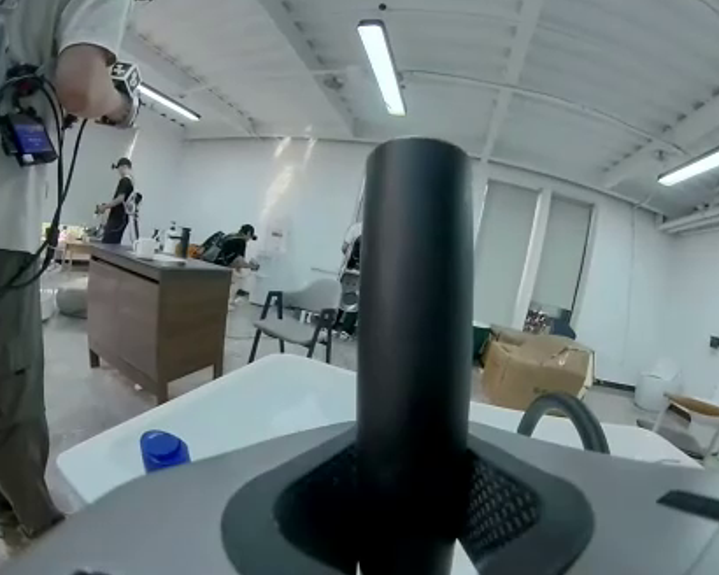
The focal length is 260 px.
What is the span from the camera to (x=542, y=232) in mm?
3188

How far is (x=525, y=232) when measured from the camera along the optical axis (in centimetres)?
334.0

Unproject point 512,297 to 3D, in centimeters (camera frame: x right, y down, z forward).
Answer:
(219.3, 13.8, 341.8)

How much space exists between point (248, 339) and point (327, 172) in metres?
2.704

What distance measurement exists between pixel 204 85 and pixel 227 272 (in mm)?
3401

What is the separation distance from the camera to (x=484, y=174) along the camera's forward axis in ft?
11.140

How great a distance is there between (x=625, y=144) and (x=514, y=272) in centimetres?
220.7

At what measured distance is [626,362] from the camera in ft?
8.731

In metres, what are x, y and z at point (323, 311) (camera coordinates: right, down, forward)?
(-0.215, 0.141, 1.589)

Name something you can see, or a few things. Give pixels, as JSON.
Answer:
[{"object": "person", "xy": [0, 188]}]

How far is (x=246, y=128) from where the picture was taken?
409.0 centimetres

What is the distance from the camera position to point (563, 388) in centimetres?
181.5

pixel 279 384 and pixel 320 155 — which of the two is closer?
pixel 279 384

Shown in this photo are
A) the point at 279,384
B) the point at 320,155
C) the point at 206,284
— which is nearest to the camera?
the point at 279,384

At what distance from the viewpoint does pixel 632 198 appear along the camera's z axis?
2.477 m

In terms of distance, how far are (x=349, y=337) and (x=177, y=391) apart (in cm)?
211.3

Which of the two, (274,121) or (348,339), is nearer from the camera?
(348,339)

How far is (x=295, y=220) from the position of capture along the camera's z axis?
408.5 cm
